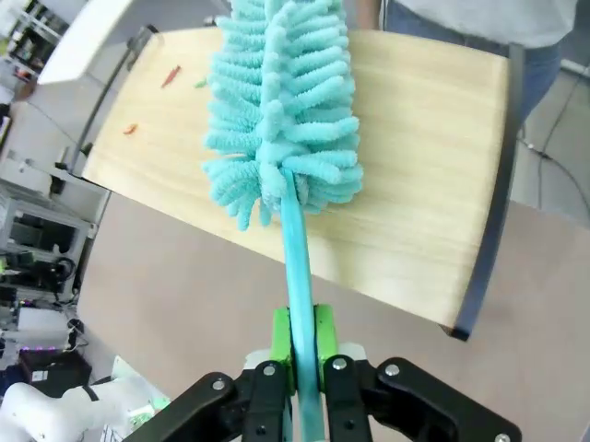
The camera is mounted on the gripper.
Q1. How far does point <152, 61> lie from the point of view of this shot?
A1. 32.6 cm

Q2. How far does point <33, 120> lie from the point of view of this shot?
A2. 302.9 cm

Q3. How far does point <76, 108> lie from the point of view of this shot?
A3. 264.1 cm

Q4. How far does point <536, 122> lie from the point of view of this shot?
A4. 114.1 cm

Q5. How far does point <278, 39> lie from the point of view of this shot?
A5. 14.3 cm

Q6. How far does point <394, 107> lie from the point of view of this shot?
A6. 21.1 cm

